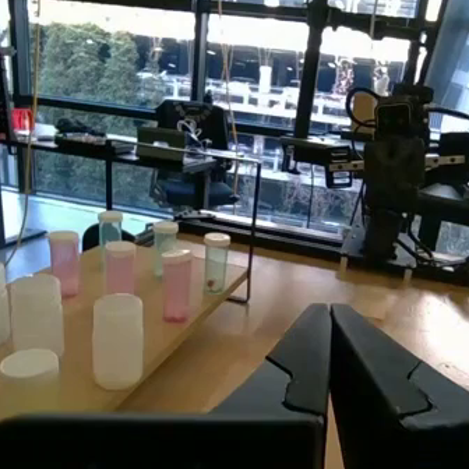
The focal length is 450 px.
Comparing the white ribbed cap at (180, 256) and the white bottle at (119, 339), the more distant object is the white ribbed cap.
